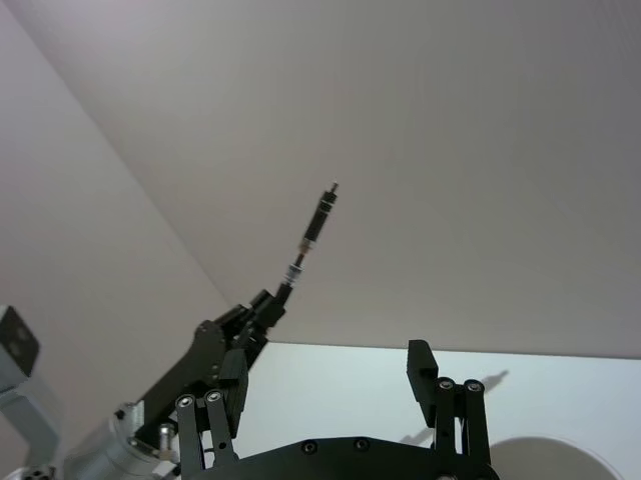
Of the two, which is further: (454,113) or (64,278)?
(64,278)

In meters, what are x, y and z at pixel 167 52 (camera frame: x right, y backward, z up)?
(-0.207, -0.545, 0.262)

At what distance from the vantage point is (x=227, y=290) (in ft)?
3.150

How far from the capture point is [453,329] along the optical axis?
0.481m

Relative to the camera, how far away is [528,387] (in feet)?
1.266

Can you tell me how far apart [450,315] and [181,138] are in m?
0.499

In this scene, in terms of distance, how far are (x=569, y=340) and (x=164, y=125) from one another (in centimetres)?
65.0

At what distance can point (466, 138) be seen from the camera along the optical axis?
1.051ft

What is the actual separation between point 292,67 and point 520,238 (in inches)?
10.75

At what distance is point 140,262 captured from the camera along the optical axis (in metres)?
0.921

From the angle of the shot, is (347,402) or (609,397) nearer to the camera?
(609,397)

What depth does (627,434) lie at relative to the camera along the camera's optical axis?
0.984ft

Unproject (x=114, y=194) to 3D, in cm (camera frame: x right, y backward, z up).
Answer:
(-47.0, -91.2, 10.7)

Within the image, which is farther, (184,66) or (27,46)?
(27,46)

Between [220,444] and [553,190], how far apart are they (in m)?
0.292

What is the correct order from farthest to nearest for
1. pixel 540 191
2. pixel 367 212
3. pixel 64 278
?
pixel 64 278, pixel 367 212, pixel 540 191

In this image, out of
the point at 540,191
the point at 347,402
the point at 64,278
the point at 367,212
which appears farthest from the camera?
the point at 64,278

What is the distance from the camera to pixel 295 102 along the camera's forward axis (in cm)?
42.5

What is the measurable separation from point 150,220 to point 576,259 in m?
0.875

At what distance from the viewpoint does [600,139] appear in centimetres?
26.0

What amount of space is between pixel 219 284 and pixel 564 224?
0.802 meters

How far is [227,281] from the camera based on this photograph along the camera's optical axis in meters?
0.920

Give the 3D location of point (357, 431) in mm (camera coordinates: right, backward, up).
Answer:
(51, -497, -243)
